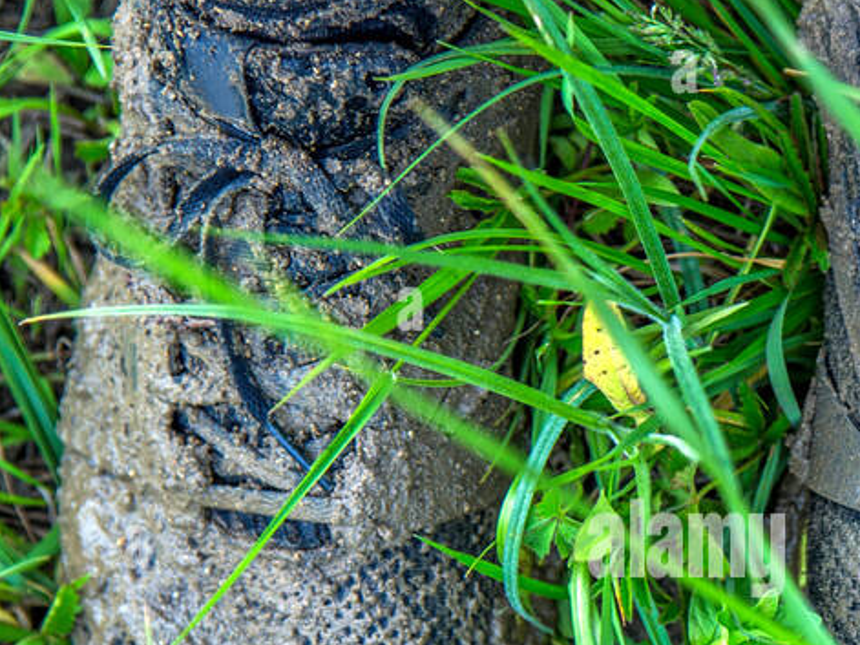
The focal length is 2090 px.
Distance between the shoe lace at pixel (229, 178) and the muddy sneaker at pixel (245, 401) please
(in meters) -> 0.05 m
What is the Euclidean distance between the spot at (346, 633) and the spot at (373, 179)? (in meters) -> 0.10 m
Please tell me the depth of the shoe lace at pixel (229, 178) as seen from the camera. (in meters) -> 0.44 m
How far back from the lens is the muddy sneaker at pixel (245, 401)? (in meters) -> 0.46 m
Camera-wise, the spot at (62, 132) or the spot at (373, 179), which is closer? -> the spot at (373, 179)
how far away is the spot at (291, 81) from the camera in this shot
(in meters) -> 0.43 m
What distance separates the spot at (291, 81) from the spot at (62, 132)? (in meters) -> 0.16 m
